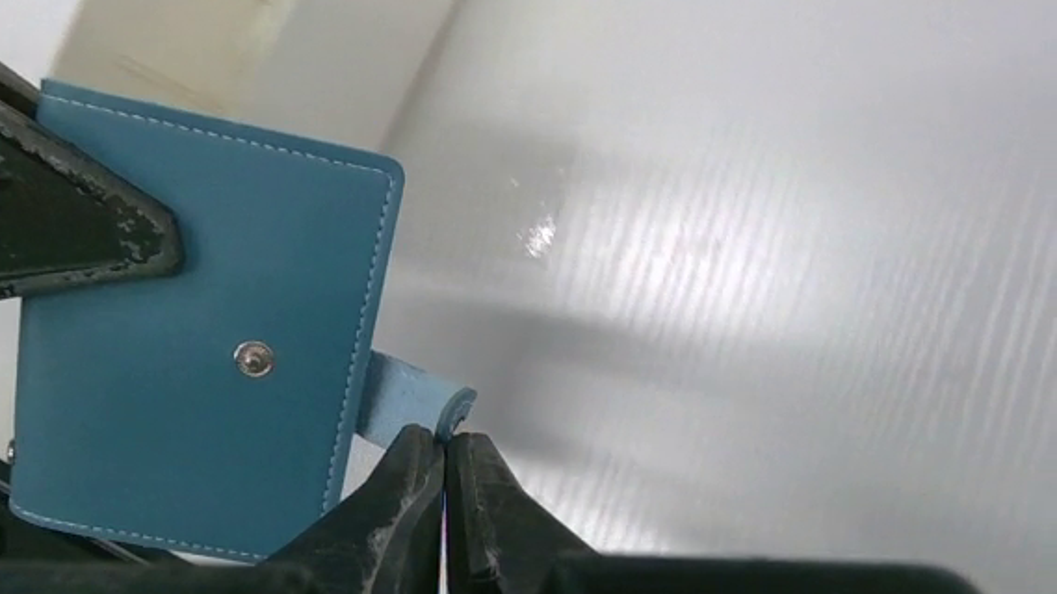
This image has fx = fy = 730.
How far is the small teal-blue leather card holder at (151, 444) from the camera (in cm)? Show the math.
True size ≈ 9.6 cm
Opposite edges: (144, 542), (225, 123)
Size in the image = √((225 − 144)² + (542 − 123)²) = 427 px
Depth = focal length × true size ÷ size in the image = 730 × 9.6 ÷ 427 = 16.4 cm
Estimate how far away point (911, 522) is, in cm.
22.6
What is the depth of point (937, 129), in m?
0.23
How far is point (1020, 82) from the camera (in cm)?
21.9
